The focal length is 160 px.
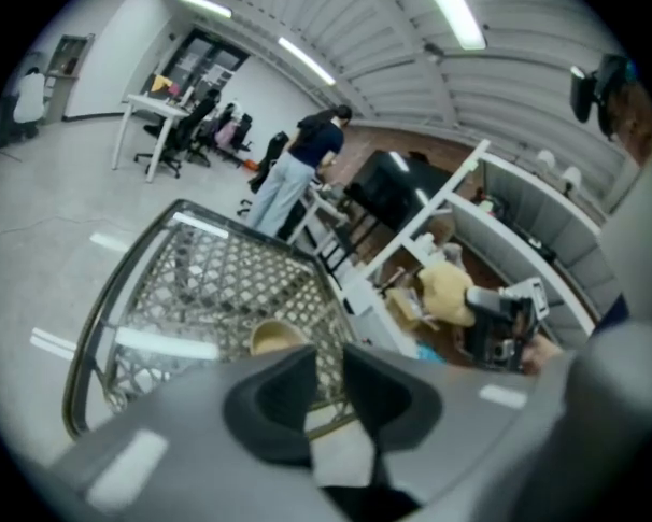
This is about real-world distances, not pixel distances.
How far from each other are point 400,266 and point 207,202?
216.9 centimetres

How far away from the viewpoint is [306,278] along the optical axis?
57.9cm

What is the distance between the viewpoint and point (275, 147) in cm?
152.0

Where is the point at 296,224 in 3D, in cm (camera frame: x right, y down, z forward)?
(-38.2, -47.3, 204.3)

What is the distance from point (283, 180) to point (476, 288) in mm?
1468

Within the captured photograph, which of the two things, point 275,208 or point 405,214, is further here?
point 275,208

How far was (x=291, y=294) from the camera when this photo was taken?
0.46m

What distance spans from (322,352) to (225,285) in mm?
282

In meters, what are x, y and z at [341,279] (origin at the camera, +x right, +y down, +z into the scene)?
(0.196, 0.230, 2.014)

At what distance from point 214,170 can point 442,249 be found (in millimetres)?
3224

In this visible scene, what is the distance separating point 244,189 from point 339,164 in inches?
71.93

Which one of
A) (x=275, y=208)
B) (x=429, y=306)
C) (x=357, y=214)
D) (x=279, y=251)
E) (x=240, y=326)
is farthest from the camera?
(x=357, y=214)

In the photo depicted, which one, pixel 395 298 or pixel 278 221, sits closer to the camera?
pixel 395 298

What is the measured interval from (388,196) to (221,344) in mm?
1532

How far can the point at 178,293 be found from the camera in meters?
0.24

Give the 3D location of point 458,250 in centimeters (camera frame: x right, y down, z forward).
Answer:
(83.9, -7.0, 85.2)

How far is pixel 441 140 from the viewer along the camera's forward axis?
152.3cm

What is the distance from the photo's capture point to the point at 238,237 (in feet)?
1.59

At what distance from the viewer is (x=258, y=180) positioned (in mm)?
1702

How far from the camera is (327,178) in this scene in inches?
118.04

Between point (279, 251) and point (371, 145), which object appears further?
point (371, 145)

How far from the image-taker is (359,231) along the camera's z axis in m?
1.97

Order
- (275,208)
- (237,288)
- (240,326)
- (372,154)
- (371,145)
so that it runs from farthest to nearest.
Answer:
(371,145) > (372,154) > (275,208) > (237,288) > (240,326)
